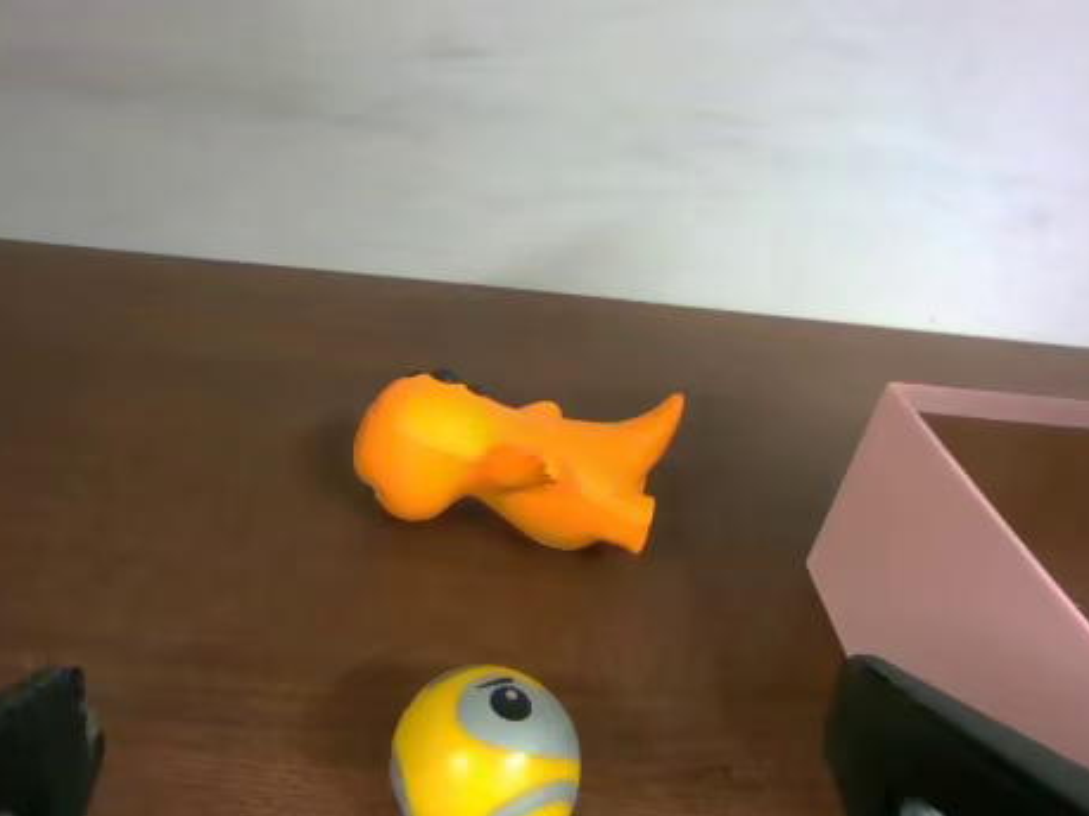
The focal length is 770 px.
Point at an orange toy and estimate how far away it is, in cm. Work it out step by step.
Pixel: (553, 470)
Edges: (357, 445), (647, 474)
Apparent span = sqrt((647 - 357)^2 + (474 - 445)^2) = 291 px
True span: about 12.9 cm
Distance = focal length * true span / apparent span = 770 * 12.9 / 291 = 34.1 cm
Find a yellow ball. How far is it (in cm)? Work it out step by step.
Pixel: (485, 738)
Edges: (392, 760), (577, 760)
Apparent span = 577 - 392 = 185 px
True span: about 5.5 cm
Distance = focal length * true span / apparent span = 770 * 5.5 / 185 = 22.9 cm
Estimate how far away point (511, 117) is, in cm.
55.3
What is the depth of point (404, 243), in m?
0.606
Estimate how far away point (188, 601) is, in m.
0.316
